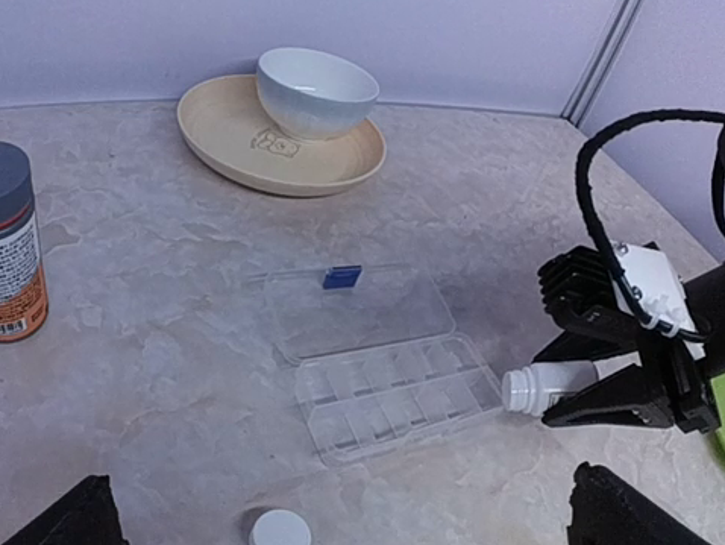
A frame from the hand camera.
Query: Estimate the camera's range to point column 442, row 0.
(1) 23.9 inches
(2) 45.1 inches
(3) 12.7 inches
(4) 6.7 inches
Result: (1) 23.9 inches
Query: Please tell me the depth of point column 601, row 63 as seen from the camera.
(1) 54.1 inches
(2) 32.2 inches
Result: (2) 32.2 inches
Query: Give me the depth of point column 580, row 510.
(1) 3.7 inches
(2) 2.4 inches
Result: (1) 3.7 inches
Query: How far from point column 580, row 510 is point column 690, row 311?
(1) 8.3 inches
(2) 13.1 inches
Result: (1) 8.3 inches
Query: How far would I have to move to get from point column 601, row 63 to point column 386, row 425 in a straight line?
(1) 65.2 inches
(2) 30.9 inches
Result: (2) 30.9 inches
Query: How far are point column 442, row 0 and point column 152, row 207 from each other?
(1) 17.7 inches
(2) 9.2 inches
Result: (1) 17.7 inches
